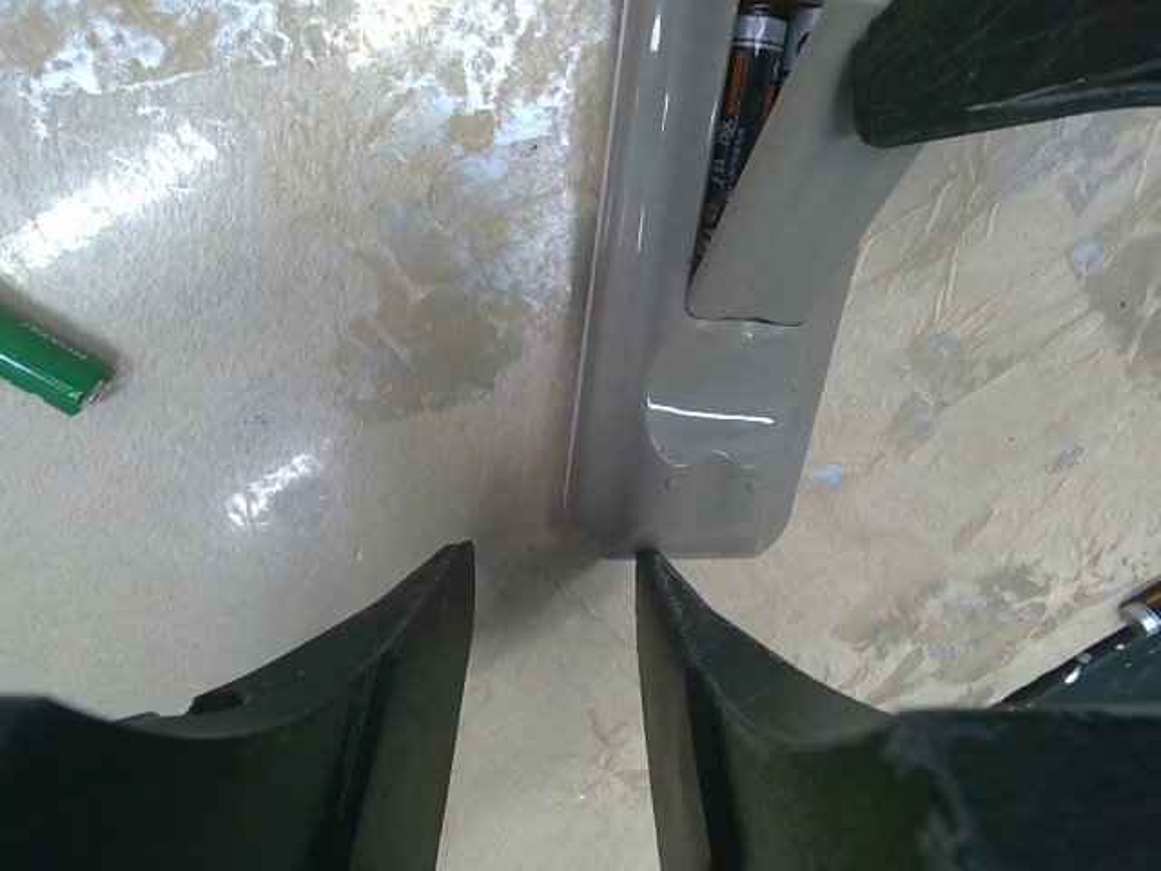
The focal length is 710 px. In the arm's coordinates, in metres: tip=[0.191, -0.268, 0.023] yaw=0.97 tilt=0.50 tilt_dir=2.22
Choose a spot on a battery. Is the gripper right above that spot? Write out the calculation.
Battery: pixel (42, 363)
Spot straight below the gripper: (545, 530)
Gap right in the image ≈ -0.087 m
Gap up in the image ≈ 0.044 m
Image right, in the arm's axes = (cos(yaw), sin(yaw)) = (cos(0.97), sin(0.97)) = (0.565, 0.825)
Image up, in the arm's axes = (-sin(yaw), cos(yaw)) = (-0.825, 0.565)
Move = gap right * image right + gap up * image up = -0.087 * (0.565, 0.825) + 0.044 * (-0.825, 0.565) = (-0.085, -0.047) m
New position = tip + move = (0.191, -0.268) + (-0.085, -0.047) = (0.106, -0.315) m
Distance to move = sqrt((-0.085)^2 + (-0.047)^2) = 0.097 m
Lined up (within 0.02 m)? 0.097 >= 0.02, so no
